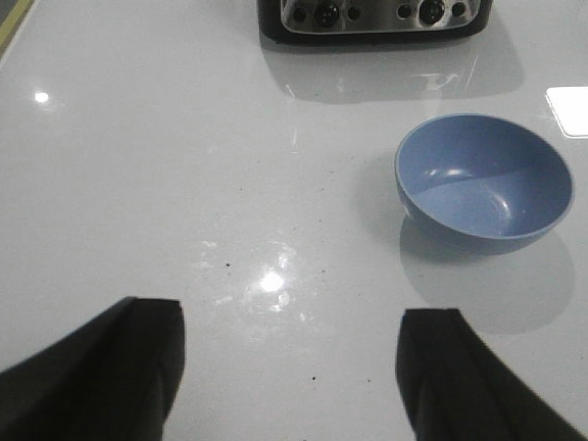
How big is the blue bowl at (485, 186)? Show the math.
Physical size ≈ 13.1 cm
Edge pixels: (398, 150), (562, 216)
Size in pixels = √((562 - 398)² + (216 - 150)²) = 177 px
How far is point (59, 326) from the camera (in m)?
0.38
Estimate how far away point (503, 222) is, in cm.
42.7
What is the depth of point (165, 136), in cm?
50.6
